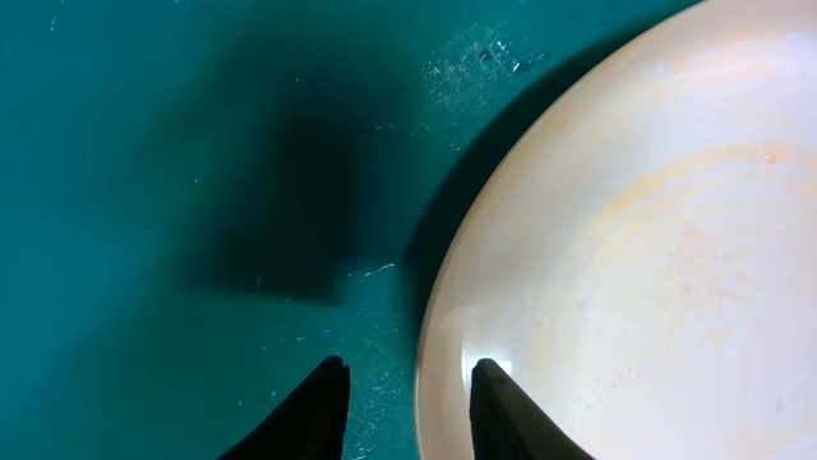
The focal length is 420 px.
Operator: Relative to the gripper, is the white plate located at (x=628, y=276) on the left?
Robot: No
Operator: What is the vertical displacement of the white plate from the gripper axis in the gripper's own frame (metres)? Tell me briefly.
Robot: Estimate: 0.009 metres up.
Operator: What is the remaining forward travel for the fingers to reach the white plate (metres)? Tell me briefly.
Robot: Around 0.030 metres forward.
